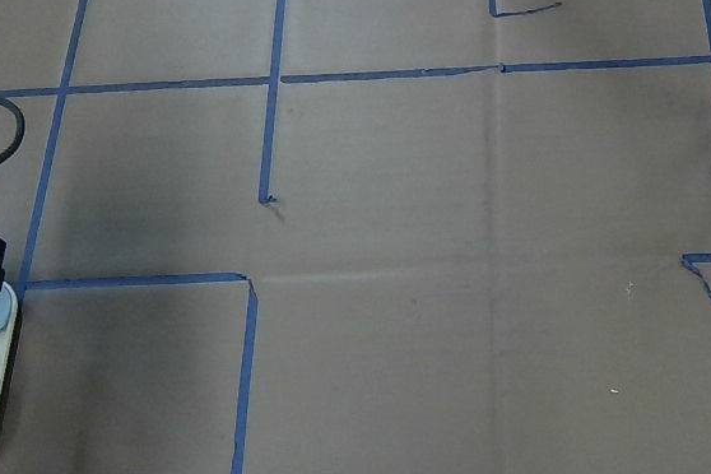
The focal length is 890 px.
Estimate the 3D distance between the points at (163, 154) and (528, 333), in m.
0.444
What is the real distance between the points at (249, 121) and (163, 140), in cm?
9.5
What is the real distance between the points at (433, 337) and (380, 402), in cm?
8.1
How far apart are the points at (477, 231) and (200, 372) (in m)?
0.303
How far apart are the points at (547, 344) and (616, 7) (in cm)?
41.5
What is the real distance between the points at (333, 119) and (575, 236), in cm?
29.5
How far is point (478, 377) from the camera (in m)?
0.838
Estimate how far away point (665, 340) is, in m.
0.844
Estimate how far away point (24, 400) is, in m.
0.857
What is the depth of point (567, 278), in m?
0.873
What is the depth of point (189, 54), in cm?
101.6
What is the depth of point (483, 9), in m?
1.018
